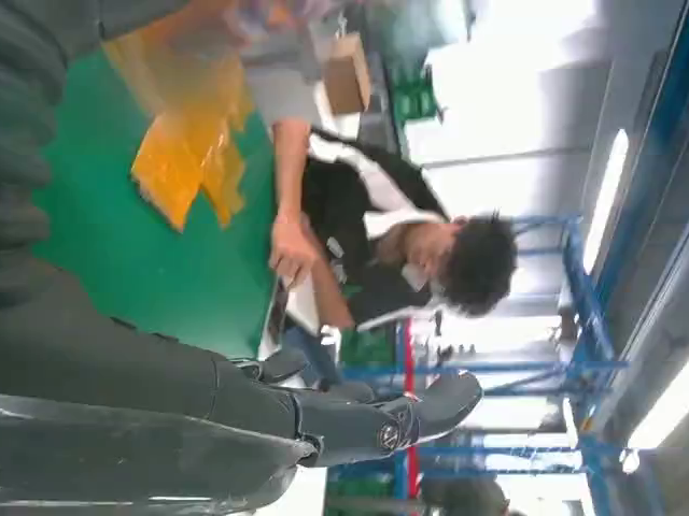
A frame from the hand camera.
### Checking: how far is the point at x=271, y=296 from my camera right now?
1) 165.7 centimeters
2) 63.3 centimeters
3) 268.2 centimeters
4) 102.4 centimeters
4

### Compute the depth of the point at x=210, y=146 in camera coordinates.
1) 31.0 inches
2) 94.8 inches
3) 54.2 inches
1

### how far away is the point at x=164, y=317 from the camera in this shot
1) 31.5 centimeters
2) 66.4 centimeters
2

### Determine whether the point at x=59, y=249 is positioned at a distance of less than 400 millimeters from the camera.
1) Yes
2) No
2

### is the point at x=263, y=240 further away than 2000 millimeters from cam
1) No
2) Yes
1

